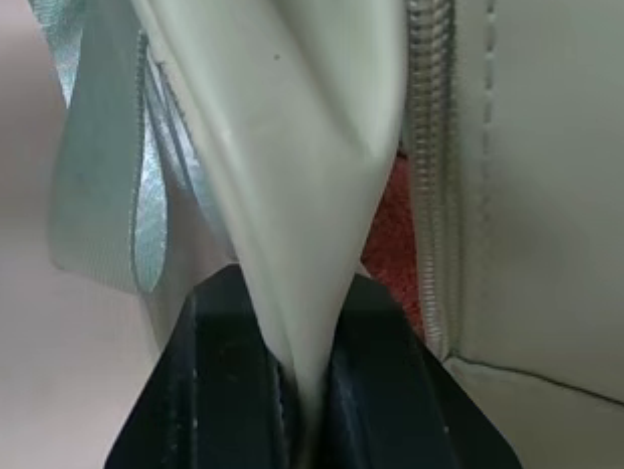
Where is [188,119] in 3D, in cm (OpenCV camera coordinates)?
(-1.2, -1.1, 7.4)

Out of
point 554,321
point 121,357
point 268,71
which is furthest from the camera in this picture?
point 121,357

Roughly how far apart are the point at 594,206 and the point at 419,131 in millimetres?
22

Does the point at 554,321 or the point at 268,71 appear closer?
the point at 268,71

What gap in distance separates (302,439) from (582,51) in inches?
1.92

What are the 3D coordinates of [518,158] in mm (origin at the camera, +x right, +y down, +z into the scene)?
(22, -8, 88)

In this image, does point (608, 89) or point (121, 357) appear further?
point (121, 357)

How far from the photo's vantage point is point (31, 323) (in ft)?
0.709

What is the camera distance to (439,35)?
8.0 centimetres

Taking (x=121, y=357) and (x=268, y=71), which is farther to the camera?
(x=121, y=357)

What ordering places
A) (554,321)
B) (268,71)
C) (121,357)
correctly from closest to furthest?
(268,71) < (554,321) < (121,357)

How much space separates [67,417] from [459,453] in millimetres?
157

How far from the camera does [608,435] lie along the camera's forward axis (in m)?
0.122

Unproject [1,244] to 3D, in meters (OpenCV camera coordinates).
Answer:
(-0.093, 0.003, 0.230)

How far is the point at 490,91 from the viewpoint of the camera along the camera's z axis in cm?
8.4

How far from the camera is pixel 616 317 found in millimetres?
102

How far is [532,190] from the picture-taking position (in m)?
0.090

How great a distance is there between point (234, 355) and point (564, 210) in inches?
1.72

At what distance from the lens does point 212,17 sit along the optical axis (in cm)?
7.6

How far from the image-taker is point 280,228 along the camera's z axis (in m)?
0.072

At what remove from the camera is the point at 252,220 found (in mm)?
71

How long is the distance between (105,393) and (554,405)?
12.6 centimetres

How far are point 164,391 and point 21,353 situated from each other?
0.523 feet
